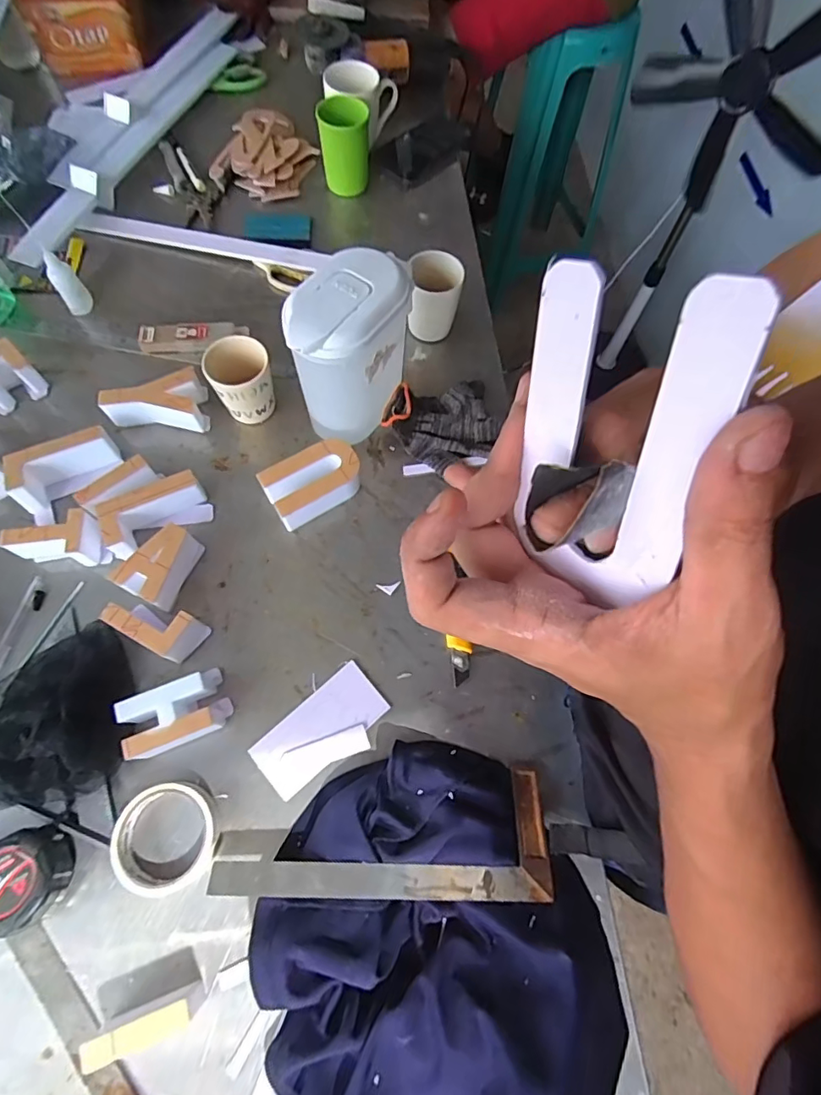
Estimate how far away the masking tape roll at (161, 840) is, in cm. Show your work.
Endpoints: (162, 783), (162, 898)
Actual span ≈ 10.5 cm
Span in the image = 898 − 783 = 115 px
Focal length ≈ 520 px
Depth = focal length × actual span ÷ span in the image = 520 × 10.5 ÷ 115 = 47.5 cm
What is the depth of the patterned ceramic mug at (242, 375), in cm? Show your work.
Endpoints: (242, 334), (242, 424)
Actual span ≈ 10.9 cm
Span in the image = 424 − 334 = 90 px
Depth = focal length × actual span ÷ span in the image = 520 × 10.9 ÷ 90 = 63.0 cm
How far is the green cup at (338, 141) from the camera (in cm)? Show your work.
Endpoints: (342, 95), (342, 198)
Actual span ≈ 16.0 cm
Span in the image = 198 − 95 = 103 px
Depth = focal length × actual span ÷ span in the image = 520 × 16.0 ÷ 103 = 80.8 cm
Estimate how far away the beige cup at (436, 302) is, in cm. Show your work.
Endpoints: (434, 249), (436, 343)
Actual span ≈ 12.7 cm
Span in the image = √((436 − 434)² + (343 − 249)²) = 94 px
Depth = focal length × actual span ÷ span in the image = 520 × 12.7 ÷ 94 = 70.3 cm
